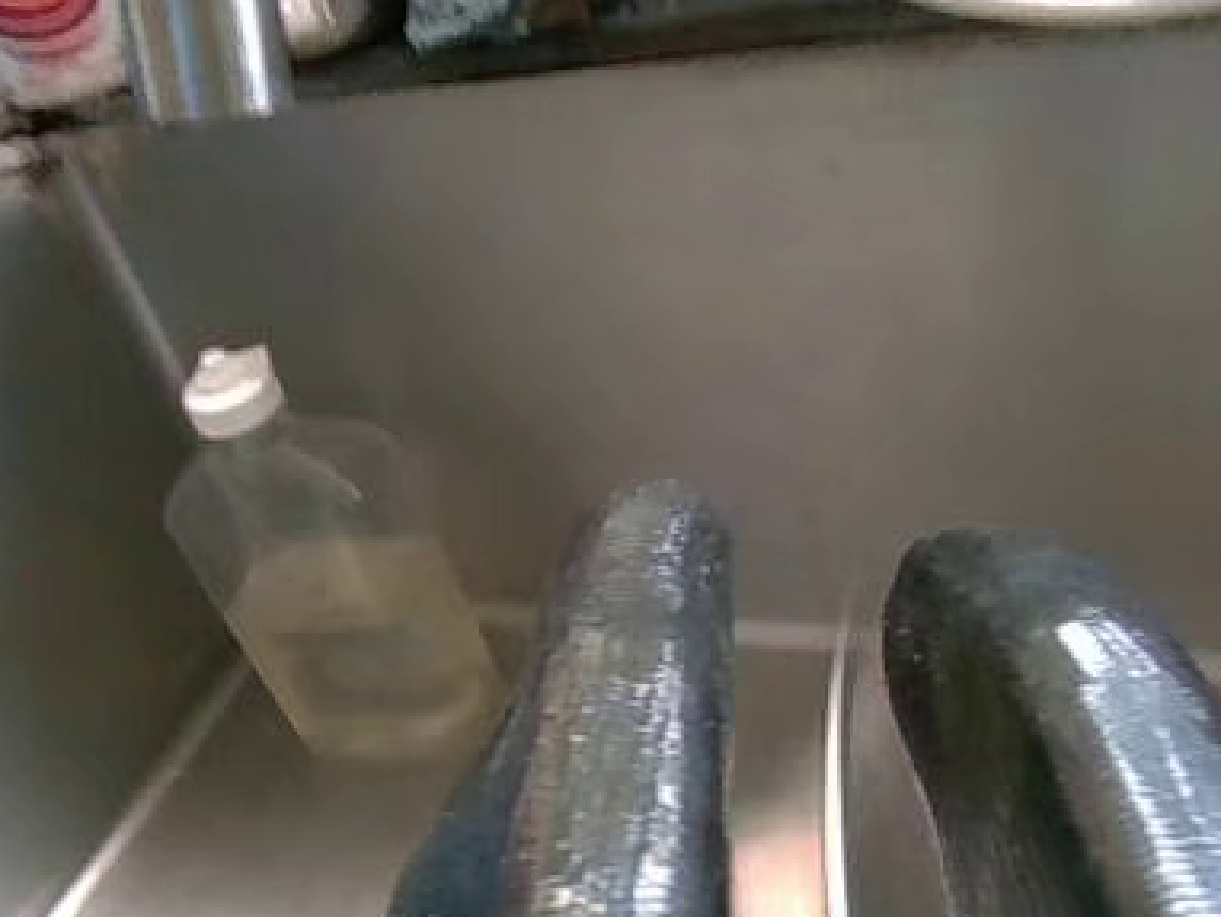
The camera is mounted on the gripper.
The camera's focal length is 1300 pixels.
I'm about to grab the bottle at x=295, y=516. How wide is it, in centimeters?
7.8 centimeters
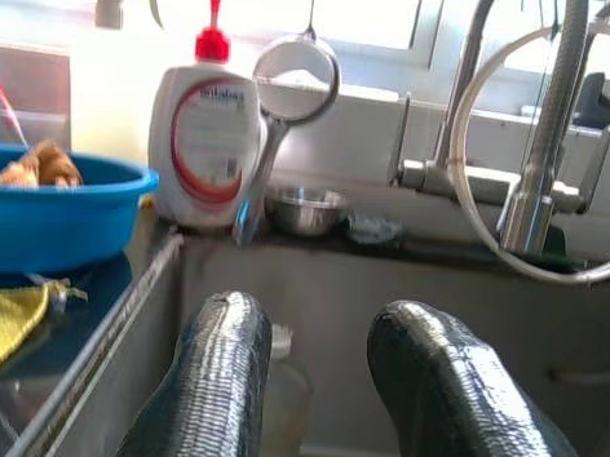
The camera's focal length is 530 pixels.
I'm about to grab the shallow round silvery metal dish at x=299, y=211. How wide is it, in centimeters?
7.1 centimeters
